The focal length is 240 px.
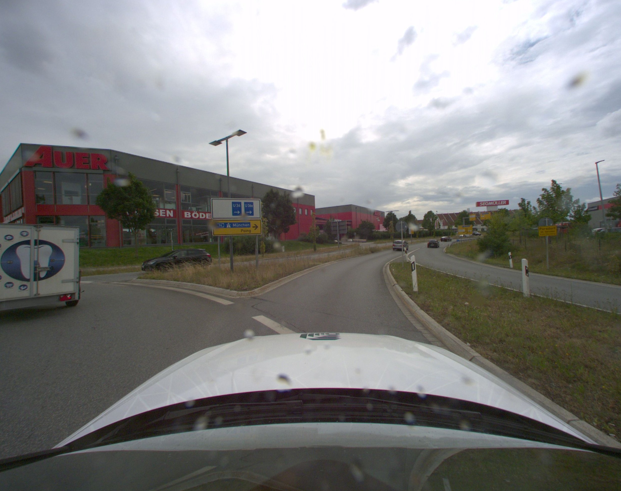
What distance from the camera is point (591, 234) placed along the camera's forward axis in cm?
2252

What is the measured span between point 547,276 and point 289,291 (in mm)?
12731

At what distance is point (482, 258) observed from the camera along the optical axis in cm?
2320

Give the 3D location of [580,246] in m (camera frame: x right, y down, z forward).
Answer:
(20.56, 0.09, 17.90)

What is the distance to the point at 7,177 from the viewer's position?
3208 centimetres

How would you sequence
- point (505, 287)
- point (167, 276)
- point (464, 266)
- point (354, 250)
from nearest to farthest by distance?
point (505, 287) < point (167, 276) < point (464, 266) < point (354, 250)

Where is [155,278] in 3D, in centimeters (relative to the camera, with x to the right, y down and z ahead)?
(-722, 152, 1149)

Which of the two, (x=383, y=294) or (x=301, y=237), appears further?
(x=301, y=237)

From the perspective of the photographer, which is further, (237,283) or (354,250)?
(354,250)

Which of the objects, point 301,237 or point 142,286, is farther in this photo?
point 301,237

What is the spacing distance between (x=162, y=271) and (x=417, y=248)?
39.6 m

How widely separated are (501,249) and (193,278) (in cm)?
2940

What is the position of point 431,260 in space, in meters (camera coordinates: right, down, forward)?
(10.68, 1.33, 21.02)

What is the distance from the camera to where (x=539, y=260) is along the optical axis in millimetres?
18590

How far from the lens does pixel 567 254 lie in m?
16.0

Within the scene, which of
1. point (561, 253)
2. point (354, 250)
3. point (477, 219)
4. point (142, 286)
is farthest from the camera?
point (477, 219)

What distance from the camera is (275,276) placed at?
33.7 feet

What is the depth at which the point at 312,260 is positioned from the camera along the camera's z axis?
19.0 metres

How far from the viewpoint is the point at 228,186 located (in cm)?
1231

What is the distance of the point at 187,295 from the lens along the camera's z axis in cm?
799

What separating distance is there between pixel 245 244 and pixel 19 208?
2480 cm

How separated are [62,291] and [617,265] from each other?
2257 centimetres

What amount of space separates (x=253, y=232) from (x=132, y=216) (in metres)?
19.2
